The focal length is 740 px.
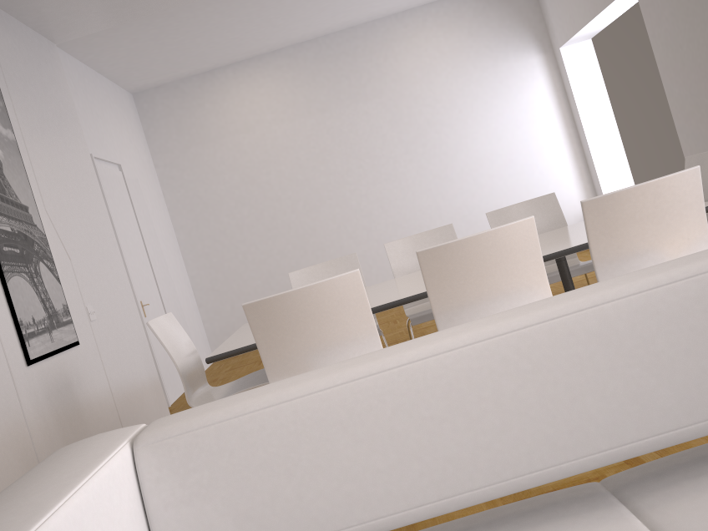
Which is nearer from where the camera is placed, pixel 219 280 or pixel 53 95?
pixel 53 95

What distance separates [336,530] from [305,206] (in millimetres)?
8159

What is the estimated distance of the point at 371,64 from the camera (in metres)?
9.16

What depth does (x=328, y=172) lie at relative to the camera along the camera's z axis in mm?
9218

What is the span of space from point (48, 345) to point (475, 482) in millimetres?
3785

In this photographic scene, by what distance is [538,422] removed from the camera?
119 centimetres

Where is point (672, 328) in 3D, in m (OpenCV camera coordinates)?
(0.51, 0.10, 1.20)

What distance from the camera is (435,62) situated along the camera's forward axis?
9.17 m

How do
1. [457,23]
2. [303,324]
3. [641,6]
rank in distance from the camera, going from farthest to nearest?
[457,23], [641,6], [303,324]

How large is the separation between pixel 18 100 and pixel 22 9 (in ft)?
2.57

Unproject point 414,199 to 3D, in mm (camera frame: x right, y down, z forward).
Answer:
(756, -820, 9245)

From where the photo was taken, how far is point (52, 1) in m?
5.35

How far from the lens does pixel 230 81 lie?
9.16 m

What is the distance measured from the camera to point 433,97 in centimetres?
919

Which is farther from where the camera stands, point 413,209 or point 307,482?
point 413,209

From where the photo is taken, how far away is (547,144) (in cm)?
923

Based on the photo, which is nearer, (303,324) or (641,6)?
(303,324)

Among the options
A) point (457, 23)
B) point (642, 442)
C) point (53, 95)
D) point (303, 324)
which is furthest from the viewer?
point (457, 23)

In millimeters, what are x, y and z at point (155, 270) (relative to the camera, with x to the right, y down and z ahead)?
(-2115, 48, 7869)

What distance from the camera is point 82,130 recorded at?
6252mm

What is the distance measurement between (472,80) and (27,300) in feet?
21.2

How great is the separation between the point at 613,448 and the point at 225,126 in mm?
8496

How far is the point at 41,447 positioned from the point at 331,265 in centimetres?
204
